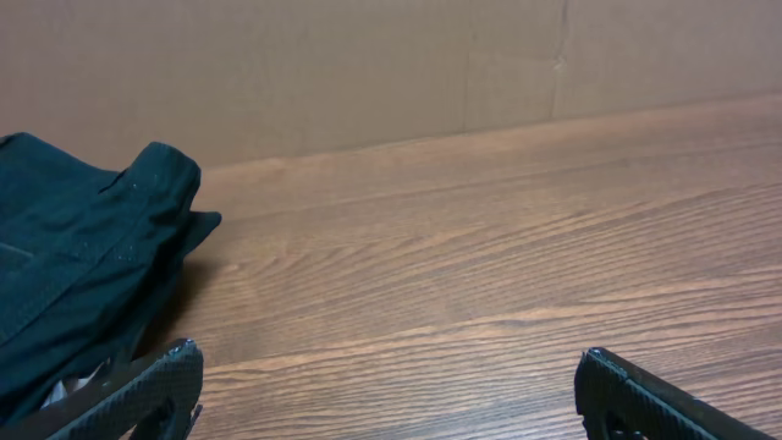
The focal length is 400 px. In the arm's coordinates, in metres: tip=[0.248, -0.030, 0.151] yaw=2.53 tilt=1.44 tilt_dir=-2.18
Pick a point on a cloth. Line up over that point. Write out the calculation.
Cloth: pixel (102, 227)
Going straight down, the gripper lands: below the image
Error right in the image ≈ -0.194 m
Error up in the image ≈ 0.153 m
Image right, in the arm's axes = (cos(yaw), sin(yaw)) = (cos(2.53), sin(2.53)) = (-0.819, 0.574)
Image up, in the arm's axes = (-sin(yaw), cos(yaw)) = (-0.574, -0.819)
Move = error right · image right + error up · image up = -0.194 · (-0.819, 0.574) + 0.153 · (-0.574, -0.819) = (0.071, -0.237) m
Target = tip + move = (0.248, -0.030) + (0.071, -0.237) = (0.319, -0.267) m
Length of the move = √(0.071² + (-0.237)²) = 0.247 m
Already lined up (within 0.02 m)? 0.247 ≥ 0.02, so no
